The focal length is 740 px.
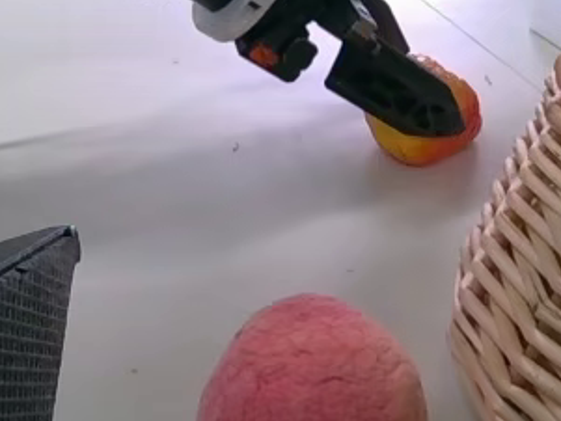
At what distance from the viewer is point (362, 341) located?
7.15 inches

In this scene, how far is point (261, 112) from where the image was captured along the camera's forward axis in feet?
1.216

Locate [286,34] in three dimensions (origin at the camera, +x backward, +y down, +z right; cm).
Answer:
(-29.5, -7.0, 0.2)

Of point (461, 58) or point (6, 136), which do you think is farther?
point (461, 58)

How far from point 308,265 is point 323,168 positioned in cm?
6.9

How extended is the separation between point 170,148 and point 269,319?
0.537ft

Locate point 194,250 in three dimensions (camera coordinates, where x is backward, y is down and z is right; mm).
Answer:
(-281, 15, -33)

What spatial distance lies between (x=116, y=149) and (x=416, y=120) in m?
0.132

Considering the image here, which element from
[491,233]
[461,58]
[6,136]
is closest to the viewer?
[491,233]

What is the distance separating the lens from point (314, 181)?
0.328 meters

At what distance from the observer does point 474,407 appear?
23.3 centimetres

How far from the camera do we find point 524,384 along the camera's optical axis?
0.198m

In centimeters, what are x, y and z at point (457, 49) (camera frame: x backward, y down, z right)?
(-46.2, -10.0, 11.0)

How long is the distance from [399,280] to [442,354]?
0.039 metres

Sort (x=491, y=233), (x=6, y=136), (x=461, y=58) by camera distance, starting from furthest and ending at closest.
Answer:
(x=461, y=58)
(x=6, y=136)
(x=491, y=233)

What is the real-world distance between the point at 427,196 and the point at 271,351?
0.544ft

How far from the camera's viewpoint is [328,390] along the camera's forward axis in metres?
0.172

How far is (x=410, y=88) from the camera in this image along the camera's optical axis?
300 millimetres

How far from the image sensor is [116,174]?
31.6 cm

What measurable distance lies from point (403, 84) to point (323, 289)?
91 mm

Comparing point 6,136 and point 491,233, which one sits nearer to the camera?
point 491,233

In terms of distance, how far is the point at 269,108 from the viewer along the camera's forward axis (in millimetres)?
375
